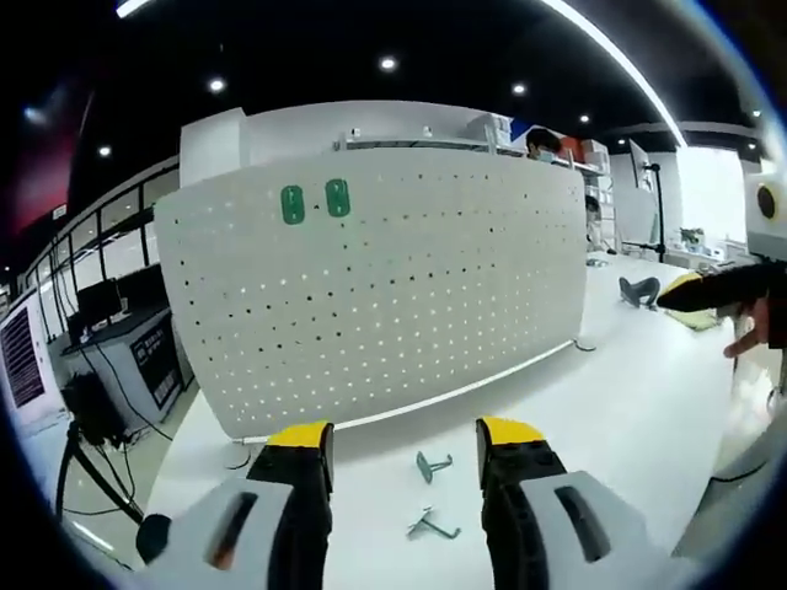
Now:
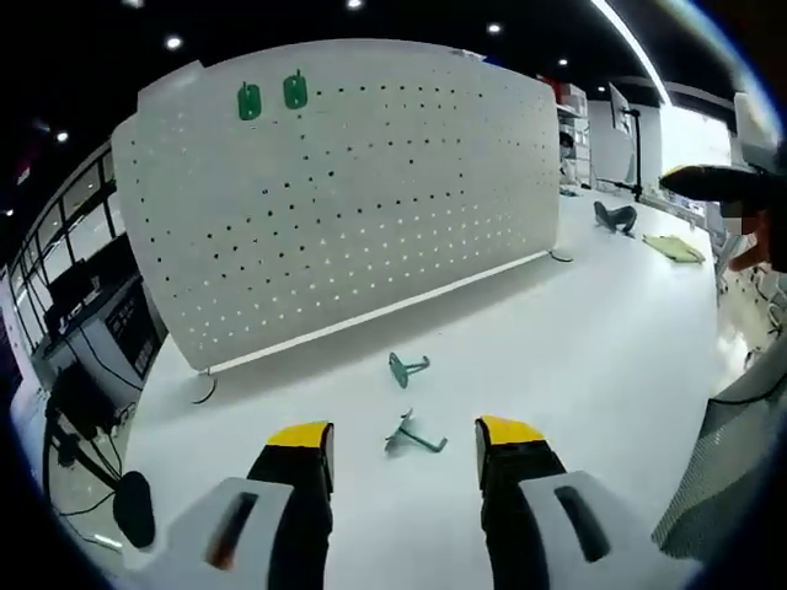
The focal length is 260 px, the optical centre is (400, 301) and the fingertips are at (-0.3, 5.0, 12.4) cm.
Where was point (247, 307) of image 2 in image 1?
[281, 380]
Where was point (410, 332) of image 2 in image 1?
[437, 428]
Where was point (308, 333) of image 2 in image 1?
[338, 410]
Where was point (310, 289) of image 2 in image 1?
[343, 371]
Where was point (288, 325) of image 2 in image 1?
[319, 401]
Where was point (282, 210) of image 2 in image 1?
[320, 297]
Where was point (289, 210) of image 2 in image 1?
[327, 297]
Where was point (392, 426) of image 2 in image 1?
[415, 517]
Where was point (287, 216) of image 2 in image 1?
[325, 303]
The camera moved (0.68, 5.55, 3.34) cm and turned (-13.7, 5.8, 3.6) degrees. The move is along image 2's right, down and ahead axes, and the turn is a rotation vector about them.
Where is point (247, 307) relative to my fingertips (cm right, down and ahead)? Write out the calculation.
In image 1: (281, 380)
Lens distortion: too large to triangulate
Estimated depth ~ 28.6 cm
Right of the camera ~ -19.1 cm
Down from the camera ~ 0.9 cm
From the fingertips = (right, down, depth) - fingertips = (-19.1, 0.9, 28.6) - (-0.3, 5.0, 12.4) = (-18.8, -4.1, 16.2) cm
Would the fingertips close on that exact spot? no
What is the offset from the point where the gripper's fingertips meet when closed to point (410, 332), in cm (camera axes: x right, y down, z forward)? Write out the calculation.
In image 1: (437, 428)
Lens distortion: too large to triangulate
Estimated depth ~ 33.4 cm
Right of the camera = (x - centre x) * depth / focal length = (410 - 400) * 33.4 / 260 = 1.3 cm
Down from the camera = (y - centre y) * depth / focal length = (332 - 301) * 33.4 / 260 = 4.0 cm
From the fingertips = (right, down, depth) - fingertips = (1.3, 4.0, 33.4) - (-0.3, 5.0, 12.4) = (1.6, -1.0, 21.0) cm
Would the fingertips close on that exact spot? no
